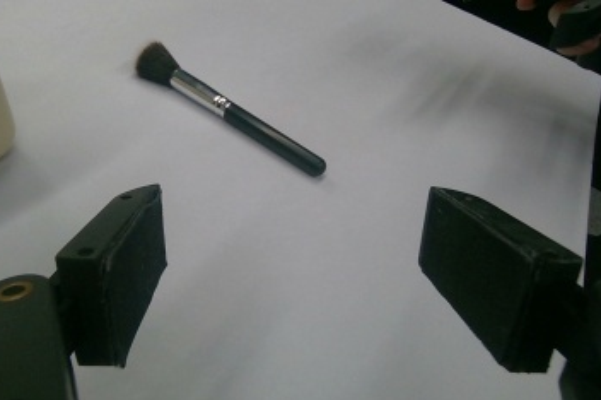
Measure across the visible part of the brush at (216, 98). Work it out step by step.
True size: about 14.4 cm
Opposite edges: (140, 54), (323, 160)
Apparent size = sqrt((323 - 140)^2 + (160 - 54)^2) = 211 px
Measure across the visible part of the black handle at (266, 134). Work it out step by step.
True size: about 7.6 cm
Opposite edges: (226, 109), (324, 171)
Apparent size = sqrt((324 - 226)^2 + (171 - 109)^2) = 116 px
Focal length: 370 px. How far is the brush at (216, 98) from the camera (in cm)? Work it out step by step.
Depth = focal length * true size / apparent size = 370 * 14.4 / 211 = 25.3 cm
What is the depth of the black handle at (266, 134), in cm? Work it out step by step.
Depth = focal length * true size / apparent size = 370 * 7.6 / 116 = 24.2 cm
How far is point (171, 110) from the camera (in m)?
0.249
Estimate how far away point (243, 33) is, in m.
0.332
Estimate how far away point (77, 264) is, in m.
0.068
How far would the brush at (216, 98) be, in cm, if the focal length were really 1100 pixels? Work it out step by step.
Depth = focal length * true size / apparent size = 1100 * 14.4 / 211 = 75.1 cm
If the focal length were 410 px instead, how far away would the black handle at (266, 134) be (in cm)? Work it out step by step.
Depth = focal length * true size / apparent size = 410 * 7.6 / 116 = 26.9 cm
